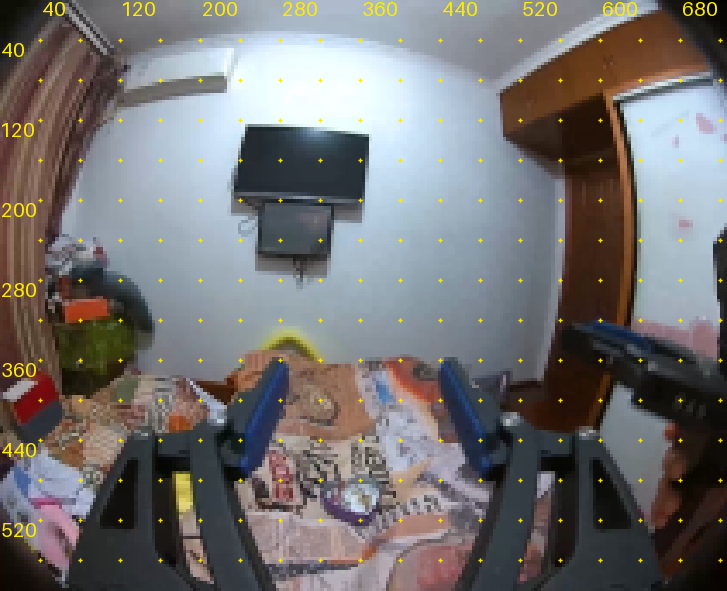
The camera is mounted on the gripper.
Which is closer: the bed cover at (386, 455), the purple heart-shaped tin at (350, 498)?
The purple heart-shaped tin

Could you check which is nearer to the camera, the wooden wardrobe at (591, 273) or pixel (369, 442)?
Pixel (369, 442)

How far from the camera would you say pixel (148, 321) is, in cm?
127 cm

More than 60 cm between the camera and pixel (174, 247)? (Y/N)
Y

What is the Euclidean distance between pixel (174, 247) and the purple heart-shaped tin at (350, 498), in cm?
157 cm

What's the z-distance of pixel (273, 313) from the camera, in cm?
152 cm

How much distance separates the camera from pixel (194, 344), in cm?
143 cm

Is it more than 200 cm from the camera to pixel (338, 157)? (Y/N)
N

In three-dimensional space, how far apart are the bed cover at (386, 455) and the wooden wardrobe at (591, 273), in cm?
201 cm

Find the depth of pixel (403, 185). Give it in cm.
159 cm

